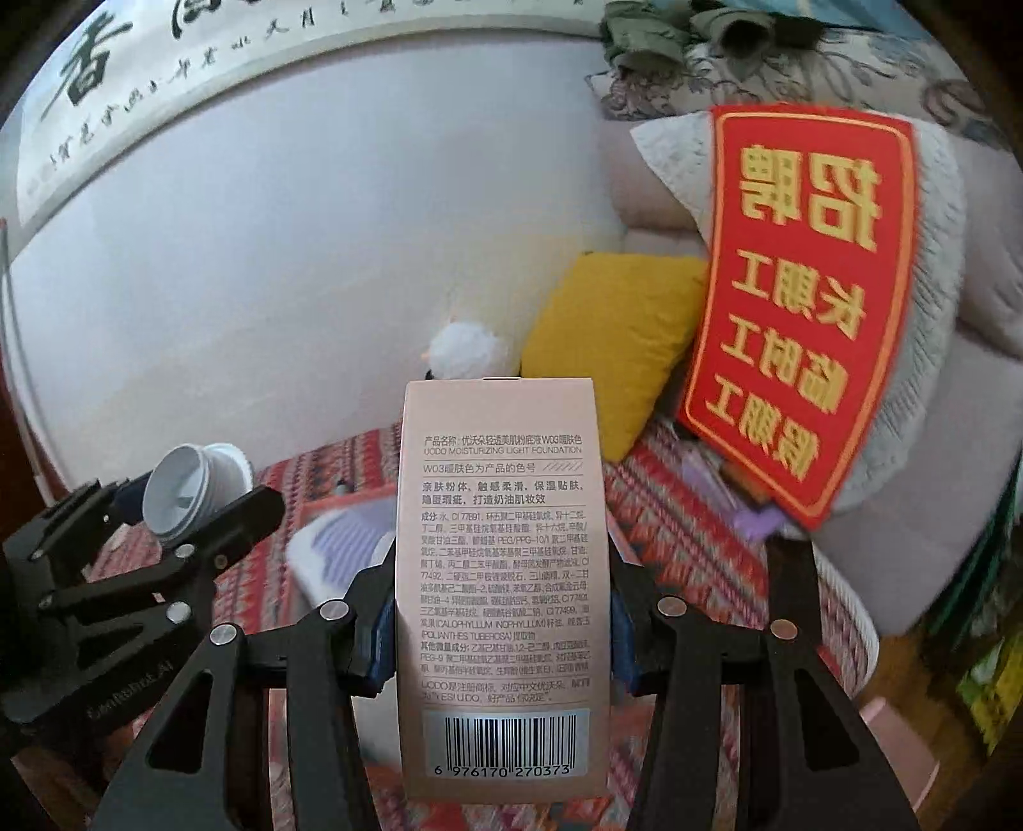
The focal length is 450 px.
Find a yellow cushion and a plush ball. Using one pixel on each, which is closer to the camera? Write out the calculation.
Yellow cushion: pixel (619, 321), depth ≈ 68.5 cm
Plush ball: pixel (463, 350), depth ≈ 80.4 cm
Depths: 68.5 < 80.4
Answer: yellow cushion
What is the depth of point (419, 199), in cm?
71.1
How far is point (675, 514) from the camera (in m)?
0.570
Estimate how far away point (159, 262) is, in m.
0.570
